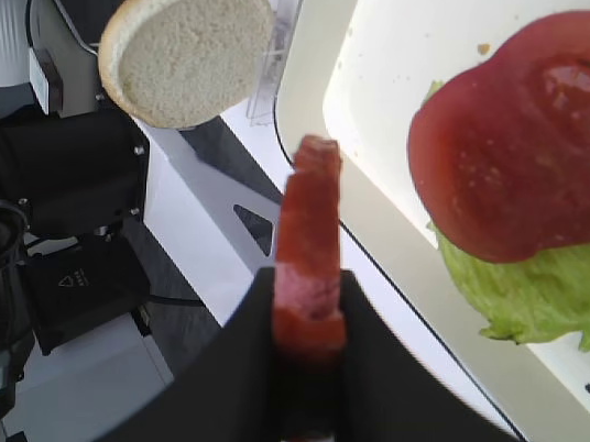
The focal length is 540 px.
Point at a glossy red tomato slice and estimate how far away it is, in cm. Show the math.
Location: (533, 147)
Edges: (516, 34), (567, 244)
Apparent span = √((567 − 516)² + (244 − 34)²) = 216 px
Physical span ≈ 6.2 cm
Distance from the camera = focal length × physical span / apparent span = 540 × 6.2 / 216 = 15.5 cm
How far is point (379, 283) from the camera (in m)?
0.278
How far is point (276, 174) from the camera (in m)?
0.335
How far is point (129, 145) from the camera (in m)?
0.419
